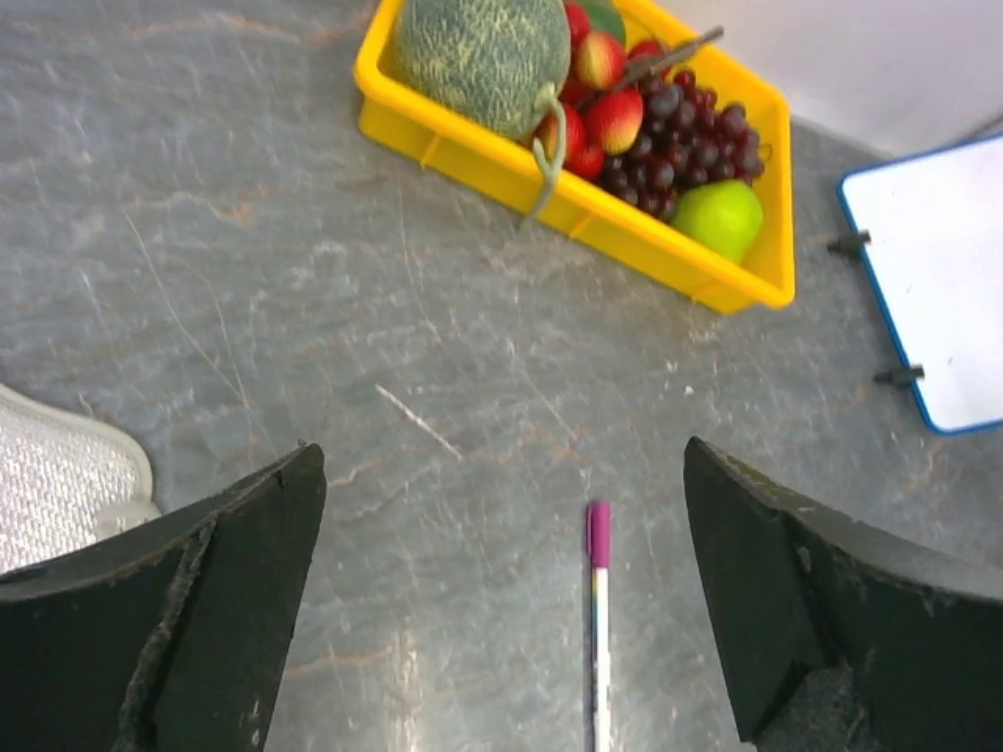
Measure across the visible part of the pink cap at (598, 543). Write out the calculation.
Real size ≈ 4.3 cm
Edges: (598, 500), (598, 567)
Apparent size = 567 − 500 = 67 px
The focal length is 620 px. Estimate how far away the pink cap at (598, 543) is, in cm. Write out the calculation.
Distance from the camera = focal length × real size / apparent size = 620 × 4.3 / 67 = 39.8 cm
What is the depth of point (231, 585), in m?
0.10
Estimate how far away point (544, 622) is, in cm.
37.7
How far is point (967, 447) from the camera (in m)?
0.67
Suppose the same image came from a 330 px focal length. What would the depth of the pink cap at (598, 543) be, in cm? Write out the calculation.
Distance from the camera = focal length × real size / apparent size = 330 × 4.3 / 67 = 21.2 cm
